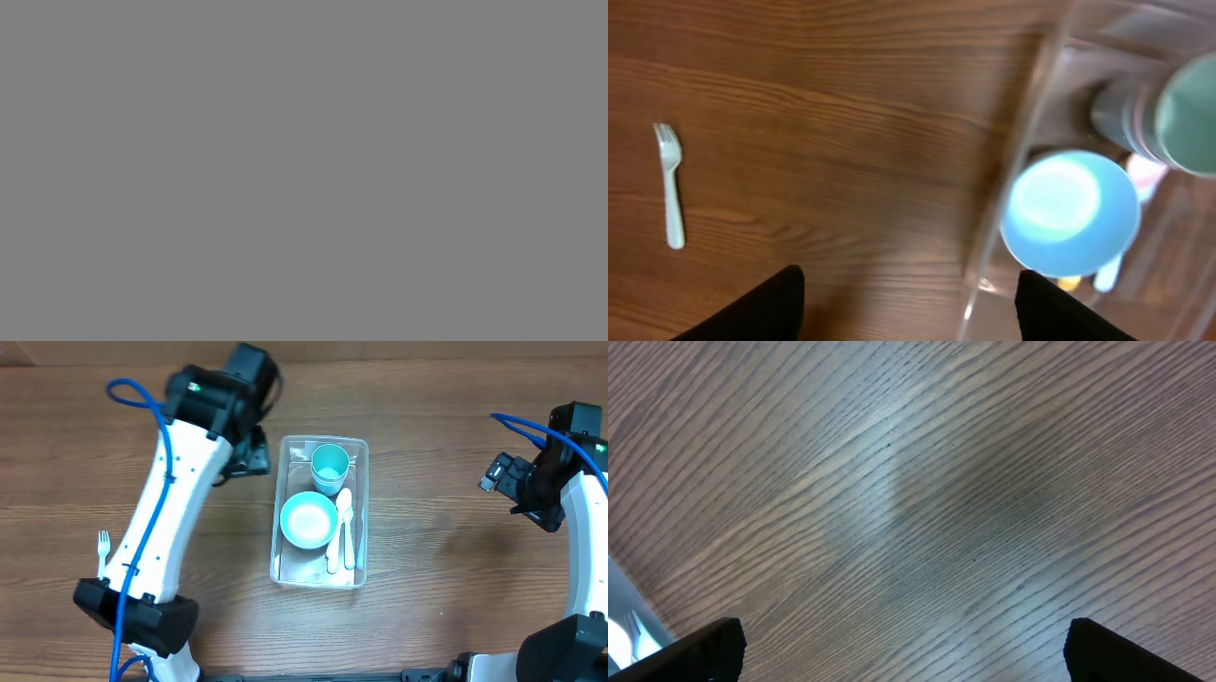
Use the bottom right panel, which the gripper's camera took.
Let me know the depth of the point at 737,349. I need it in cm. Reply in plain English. In this image, the depth of the point at 737,349 is roughly 24 cm.
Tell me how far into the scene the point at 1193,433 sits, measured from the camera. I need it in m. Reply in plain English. Along the camera's viewing axis, the point at 1193,433 is 0.24 m out.
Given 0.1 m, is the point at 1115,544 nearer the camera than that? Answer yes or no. No.
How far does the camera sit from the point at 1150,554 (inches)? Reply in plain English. Measured from the camera, the point at 1150,554 is 10 in away.
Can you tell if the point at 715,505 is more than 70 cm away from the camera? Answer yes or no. No.
